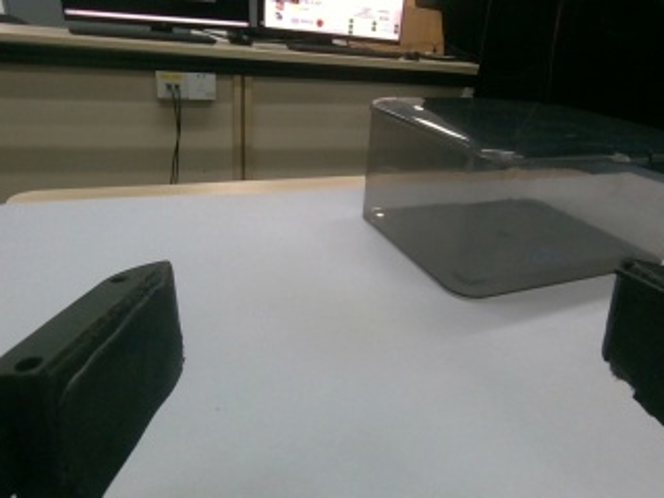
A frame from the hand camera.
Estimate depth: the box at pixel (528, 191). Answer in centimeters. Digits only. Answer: 27.1
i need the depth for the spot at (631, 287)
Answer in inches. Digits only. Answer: 3.2
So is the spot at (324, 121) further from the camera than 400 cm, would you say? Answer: no
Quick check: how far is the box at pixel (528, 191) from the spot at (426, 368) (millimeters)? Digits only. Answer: 126
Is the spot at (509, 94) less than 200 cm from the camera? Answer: yes
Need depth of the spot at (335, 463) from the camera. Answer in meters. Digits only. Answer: 0.181
